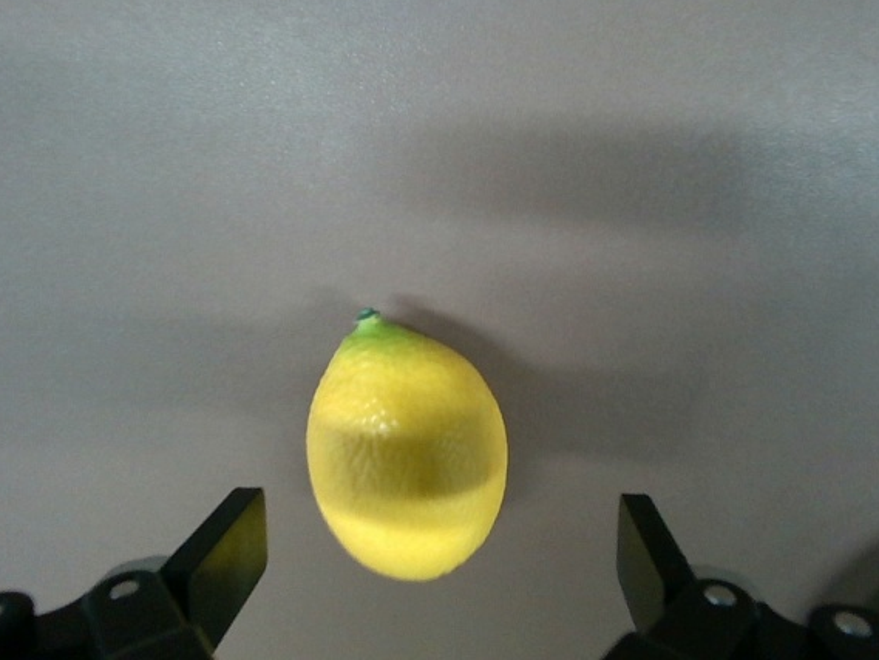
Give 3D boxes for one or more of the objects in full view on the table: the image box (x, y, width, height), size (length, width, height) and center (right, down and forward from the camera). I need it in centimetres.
yellow lemon: [307, 309, 200, 272], [7.2, 6.0, 6.0], [-0.9, 3.3, 20.3] cm

